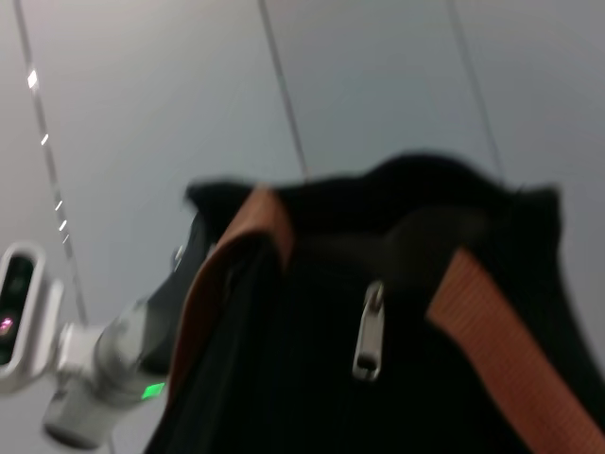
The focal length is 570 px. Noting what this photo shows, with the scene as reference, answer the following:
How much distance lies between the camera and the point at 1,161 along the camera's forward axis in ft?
2.55

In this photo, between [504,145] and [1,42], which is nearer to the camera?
[504,145]

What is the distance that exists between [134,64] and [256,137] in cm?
21.4

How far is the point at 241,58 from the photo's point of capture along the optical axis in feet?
3.12

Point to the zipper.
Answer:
(368, 333)

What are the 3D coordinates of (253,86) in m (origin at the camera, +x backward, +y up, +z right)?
(-0.951, 0.235, -0.091)

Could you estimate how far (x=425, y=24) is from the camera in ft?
2.26

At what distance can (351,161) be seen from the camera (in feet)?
2.79

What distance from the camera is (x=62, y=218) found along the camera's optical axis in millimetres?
799

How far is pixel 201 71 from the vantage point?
3.015 feet

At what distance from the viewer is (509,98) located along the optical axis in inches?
24.00

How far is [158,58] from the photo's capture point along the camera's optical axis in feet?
2.93

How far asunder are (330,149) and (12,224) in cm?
45.8

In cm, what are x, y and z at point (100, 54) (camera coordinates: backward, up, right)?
(-85.8, 25.9, -30.9)

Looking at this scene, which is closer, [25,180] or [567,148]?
[567,148]

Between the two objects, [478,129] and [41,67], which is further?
[41,67]

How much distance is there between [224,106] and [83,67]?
0.696ft

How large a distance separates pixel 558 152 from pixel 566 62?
85 millimetres
